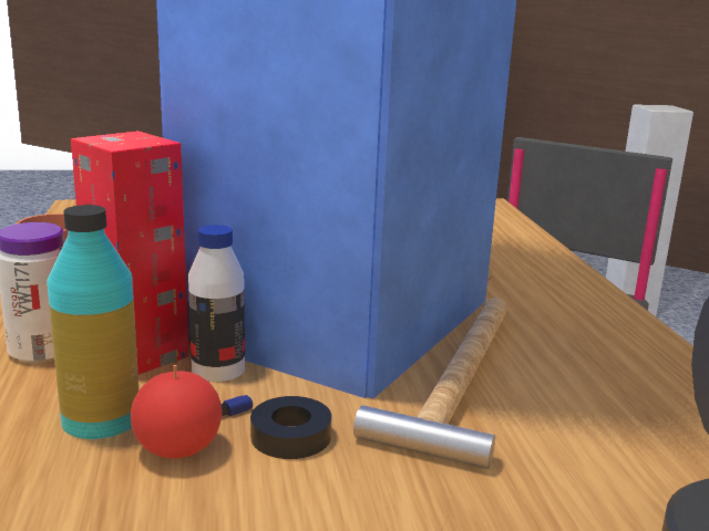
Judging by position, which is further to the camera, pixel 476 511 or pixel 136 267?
pixel 136 267

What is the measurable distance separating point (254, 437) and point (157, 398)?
0.284 ft

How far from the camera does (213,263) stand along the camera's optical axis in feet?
2.280

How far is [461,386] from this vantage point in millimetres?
693

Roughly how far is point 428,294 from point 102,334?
31.4cm

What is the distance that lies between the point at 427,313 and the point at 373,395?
11.4 centimetres

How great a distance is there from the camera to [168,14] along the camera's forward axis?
0.698m

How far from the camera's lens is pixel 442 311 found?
0.816m

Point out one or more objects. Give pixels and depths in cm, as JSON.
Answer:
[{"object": "bottle", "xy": [92, 329], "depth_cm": 59.9}, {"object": "jar", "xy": [28, 288], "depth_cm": 71.6}]

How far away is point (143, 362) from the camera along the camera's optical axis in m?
0.733

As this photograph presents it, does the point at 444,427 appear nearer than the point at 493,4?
Yes

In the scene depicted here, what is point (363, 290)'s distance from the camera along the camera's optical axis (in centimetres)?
67.5

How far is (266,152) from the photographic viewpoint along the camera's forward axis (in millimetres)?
686

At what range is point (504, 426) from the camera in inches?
26.39

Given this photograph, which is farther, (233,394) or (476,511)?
(233,394)

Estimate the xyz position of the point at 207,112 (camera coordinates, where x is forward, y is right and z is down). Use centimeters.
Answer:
(70.6, -13.1, -13.7)

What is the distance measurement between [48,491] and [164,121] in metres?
0.346

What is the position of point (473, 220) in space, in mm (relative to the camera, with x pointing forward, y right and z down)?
(842, 128, -48)
